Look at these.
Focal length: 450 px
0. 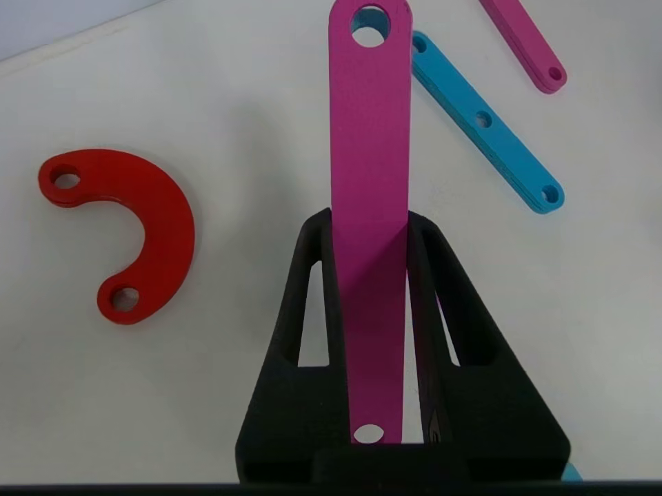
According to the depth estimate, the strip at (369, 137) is 0.109m from the camera.
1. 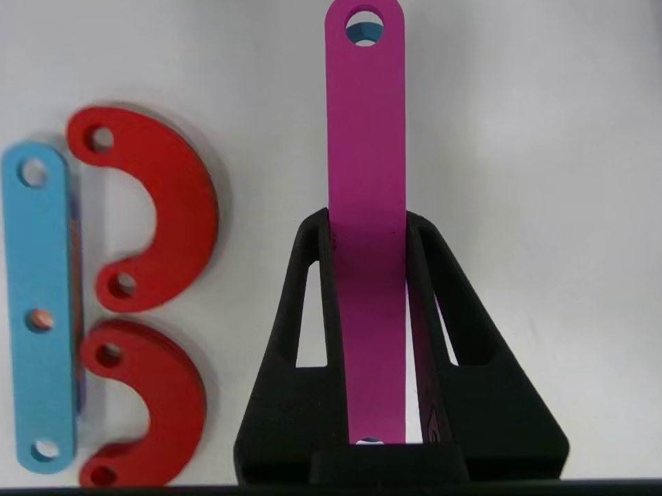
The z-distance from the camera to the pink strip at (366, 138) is 0.110m.
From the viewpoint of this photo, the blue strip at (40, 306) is 0.153m away.
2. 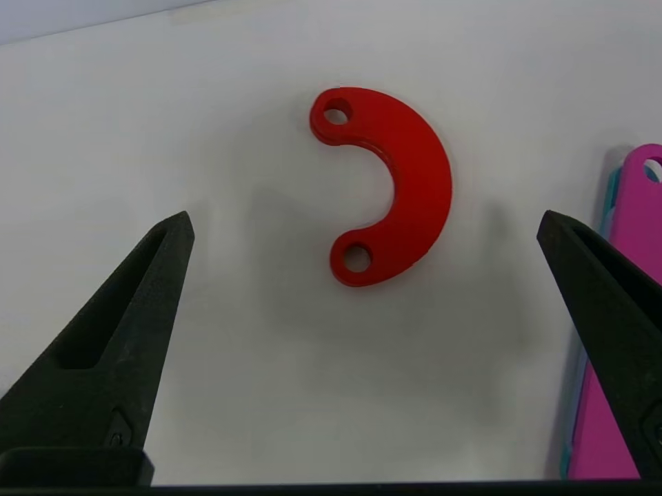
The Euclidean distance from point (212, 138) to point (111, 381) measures 0.107m.
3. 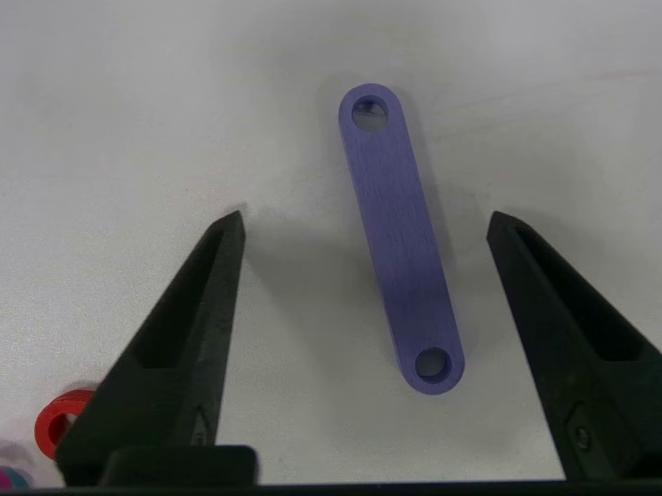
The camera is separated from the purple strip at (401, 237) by 0.123m.
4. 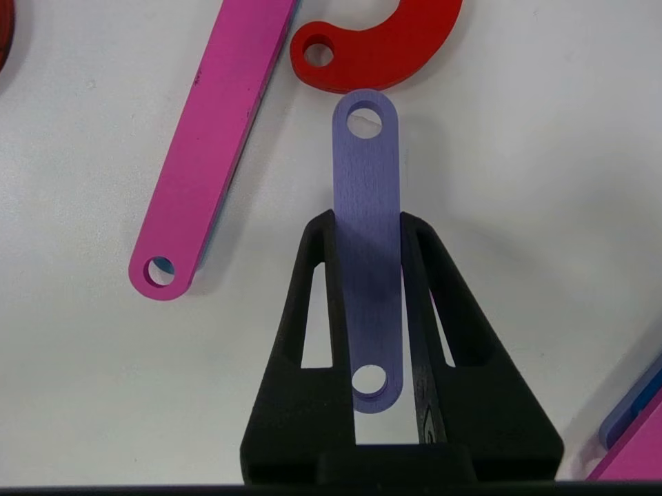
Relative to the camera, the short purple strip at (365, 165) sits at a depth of 0.119m.
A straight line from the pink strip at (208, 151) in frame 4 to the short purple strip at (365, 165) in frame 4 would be 0.051m long.
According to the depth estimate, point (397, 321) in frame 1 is 0.120m from the camera.
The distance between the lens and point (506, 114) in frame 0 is 0.234m.
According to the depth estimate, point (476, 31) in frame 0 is 0.245m from the camera.
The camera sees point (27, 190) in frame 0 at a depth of 0.167m.
